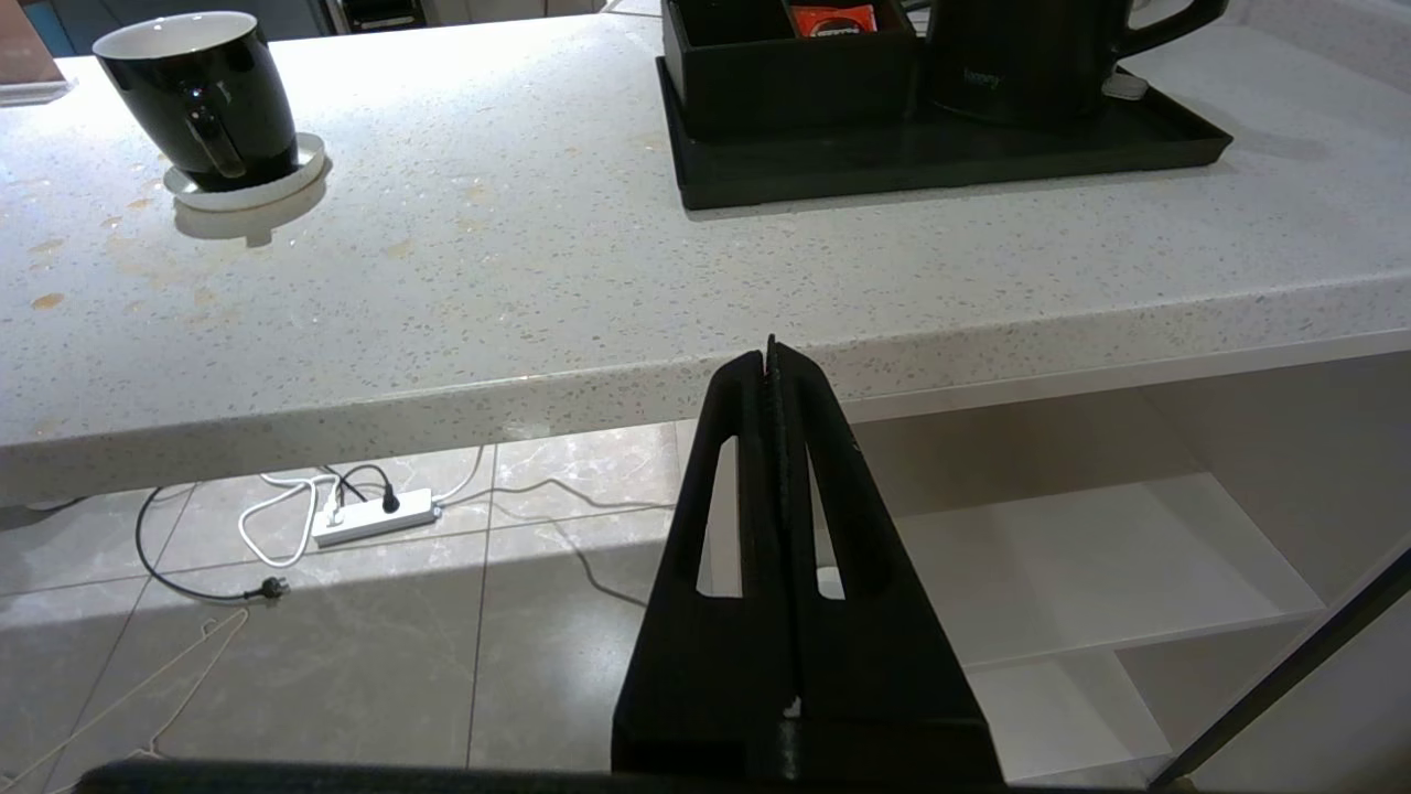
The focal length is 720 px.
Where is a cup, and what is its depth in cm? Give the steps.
Pixel: (204, 100)
Endpoints: (141, 126), (277, 73)
Apparent span = √((277 − 141)² + (126 − 73)²) = 146 px
Real span ≈ 8.5 cm
Depth = focal length × real span / apparent span = 720 × 8.5 / 146 = 41.9 cm
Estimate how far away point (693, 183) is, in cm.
44.0
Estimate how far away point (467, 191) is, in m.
0.461
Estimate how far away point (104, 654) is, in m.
1.220
